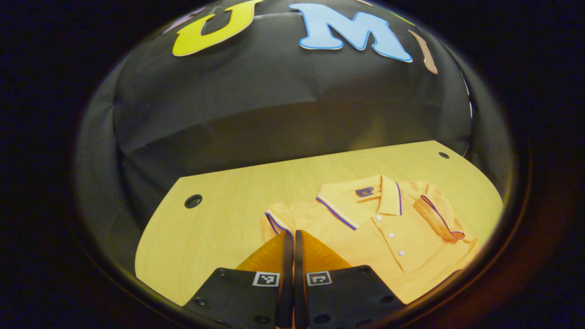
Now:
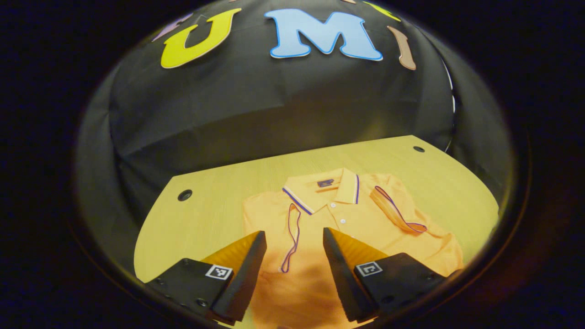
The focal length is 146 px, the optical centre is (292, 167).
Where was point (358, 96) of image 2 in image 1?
[389, 97]
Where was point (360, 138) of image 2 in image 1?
[388, 142]
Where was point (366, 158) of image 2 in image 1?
[399, 163]
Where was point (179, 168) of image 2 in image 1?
[187, 168]
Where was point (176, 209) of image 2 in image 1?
[183, 217]
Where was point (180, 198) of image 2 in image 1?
[187, 204]
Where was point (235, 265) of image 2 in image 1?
on the gripper
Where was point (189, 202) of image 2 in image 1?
[199, 209]
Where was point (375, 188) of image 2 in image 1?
[421, 197]
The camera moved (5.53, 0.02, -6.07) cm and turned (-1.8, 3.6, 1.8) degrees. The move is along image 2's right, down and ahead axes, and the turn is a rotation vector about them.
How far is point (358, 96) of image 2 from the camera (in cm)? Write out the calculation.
In image 1: (389, 97)
Lens distortion: too large to triangulate
Depth by eye ≈ 42.7 cm
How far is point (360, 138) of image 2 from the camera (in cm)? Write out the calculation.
In image 1: (388, 142)
Lens distortion: too large to triangulate
Depth by eye ≈ 53.4 cm
